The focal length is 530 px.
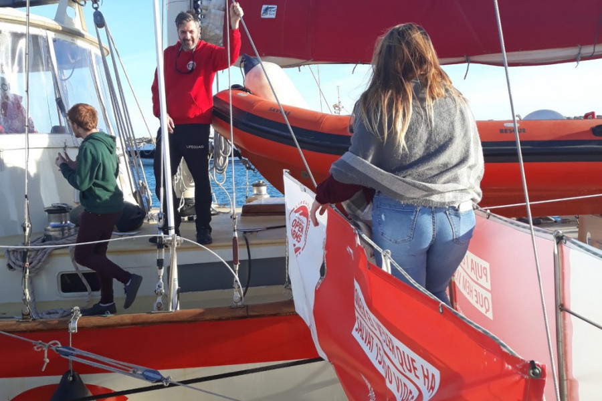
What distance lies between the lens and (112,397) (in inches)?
122

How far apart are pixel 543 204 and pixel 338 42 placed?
9.35 feet

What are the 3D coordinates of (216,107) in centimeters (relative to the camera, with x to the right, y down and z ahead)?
(-68, -75, 422)

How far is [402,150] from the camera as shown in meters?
1.72

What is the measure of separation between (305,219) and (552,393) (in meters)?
1.24

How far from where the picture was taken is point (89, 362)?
115 inches

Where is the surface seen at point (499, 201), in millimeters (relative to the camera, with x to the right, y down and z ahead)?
(1427, 7, 3770)

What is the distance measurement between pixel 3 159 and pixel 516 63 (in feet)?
16.1

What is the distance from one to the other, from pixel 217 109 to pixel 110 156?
118 cm

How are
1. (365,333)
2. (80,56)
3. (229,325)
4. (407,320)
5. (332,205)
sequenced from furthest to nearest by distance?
(80,56), (229,325), (332,205), (365,333), (407,320)

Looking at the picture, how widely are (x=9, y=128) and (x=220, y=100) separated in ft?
5.37

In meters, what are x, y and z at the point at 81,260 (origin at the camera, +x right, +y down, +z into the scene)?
(-1.34, 0.37, 3.21)

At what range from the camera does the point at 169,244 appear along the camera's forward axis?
9.48 ft

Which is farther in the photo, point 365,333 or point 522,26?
point 522,26

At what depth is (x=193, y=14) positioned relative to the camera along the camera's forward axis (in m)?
3.56

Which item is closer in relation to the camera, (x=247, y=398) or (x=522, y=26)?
(x=247, y=398)

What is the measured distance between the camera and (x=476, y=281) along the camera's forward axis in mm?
2221

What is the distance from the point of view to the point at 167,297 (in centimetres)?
324

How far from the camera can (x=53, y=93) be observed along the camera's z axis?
4410 mm

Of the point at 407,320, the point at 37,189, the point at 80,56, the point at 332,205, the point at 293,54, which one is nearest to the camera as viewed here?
the point at 407,320

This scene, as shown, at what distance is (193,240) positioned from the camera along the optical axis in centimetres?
373

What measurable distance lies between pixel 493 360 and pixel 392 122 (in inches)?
32.9

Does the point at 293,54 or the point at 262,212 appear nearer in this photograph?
the point at 262,212
